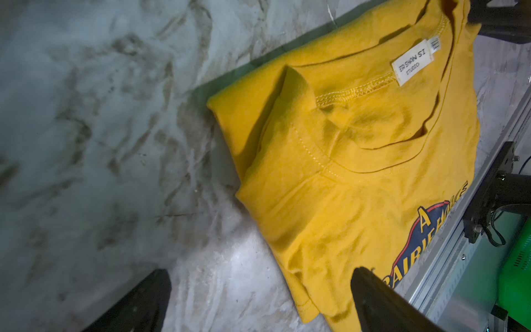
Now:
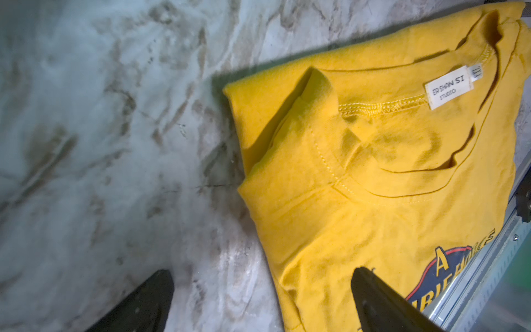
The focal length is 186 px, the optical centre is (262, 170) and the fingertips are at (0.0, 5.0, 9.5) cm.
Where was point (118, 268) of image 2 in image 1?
[59, 305]
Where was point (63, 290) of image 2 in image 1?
out of view
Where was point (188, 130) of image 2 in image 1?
[149, 159]
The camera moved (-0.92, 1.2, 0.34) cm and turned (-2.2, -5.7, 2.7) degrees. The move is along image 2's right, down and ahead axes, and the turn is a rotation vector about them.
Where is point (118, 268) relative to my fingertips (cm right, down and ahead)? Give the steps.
In image 1: (59, 305)
Lens distortion: small, but non-square pixels can throw off triangulation
Depth ≈ 8.6 cm
Right of the camera ≈ -6.7 cm
Down from the camera ≈ 4.3 cm
From the fingertips = (right, down, depth) - fingertips = (-6.7, 4.3, 8.6) - (0.0, 5.0, 9.5) = (-6.7, -0.7, -0.9) cm
Is that point where the fingertips would close? no
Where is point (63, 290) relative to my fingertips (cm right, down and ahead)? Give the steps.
In image 1: out of view, so can't triangulate
Depth ≈ 7.9 cm
Right of the camera ≈ -8.5 cm
Down from the camera ≈ 4.8 cm
From the fingertips = (right, down, depth) - fingertips = (-8.5, 4.8, 7.9) - (0.0, 5.0, 9.5) = (-8.5, -0.2, -1.6) cm
Is that point where the fingertips would close? no
